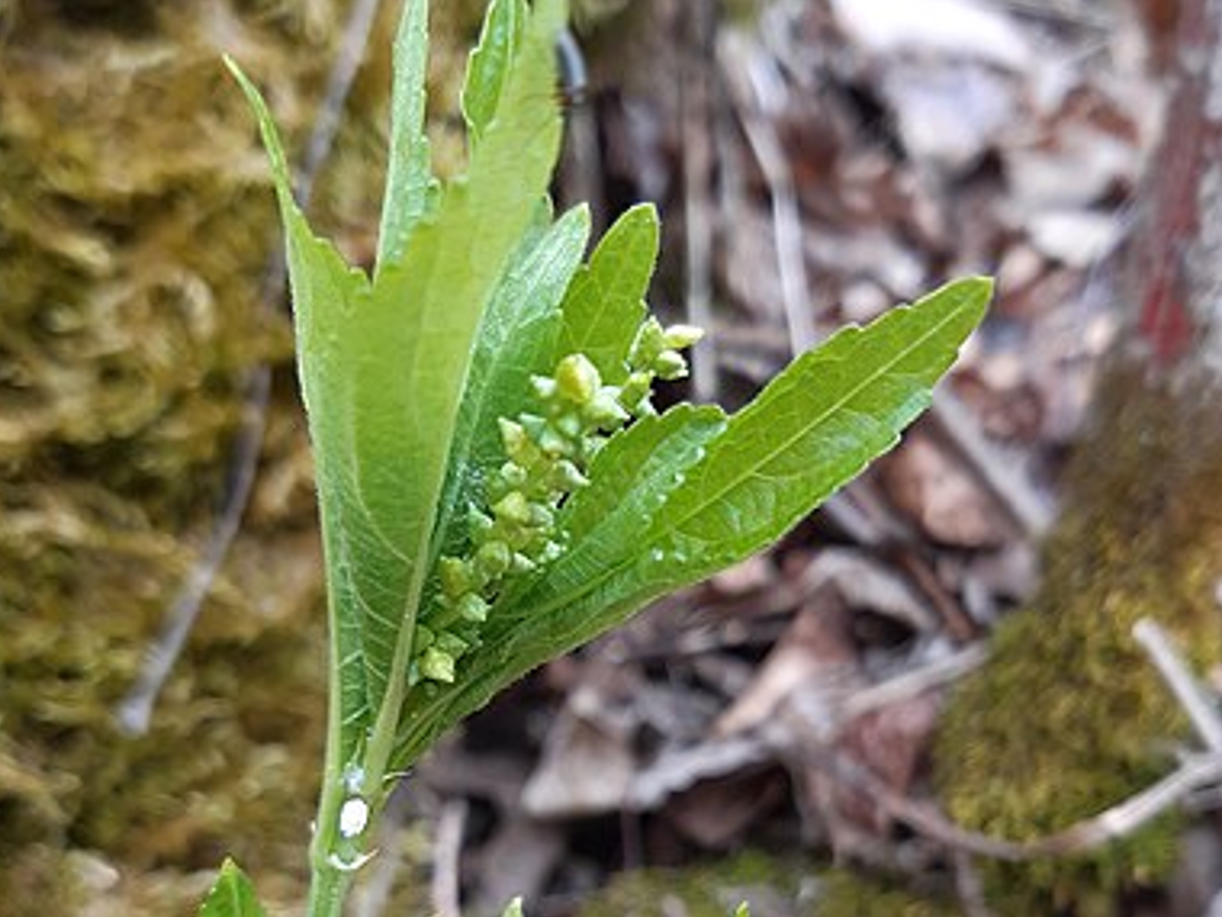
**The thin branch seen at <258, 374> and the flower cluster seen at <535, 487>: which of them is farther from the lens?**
The thin branch, it's more distant.

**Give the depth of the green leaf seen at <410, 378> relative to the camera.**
17.8cm or so.

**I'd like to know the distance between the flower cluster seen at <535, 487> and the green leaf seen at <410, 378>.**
Looks like 1.3cm.

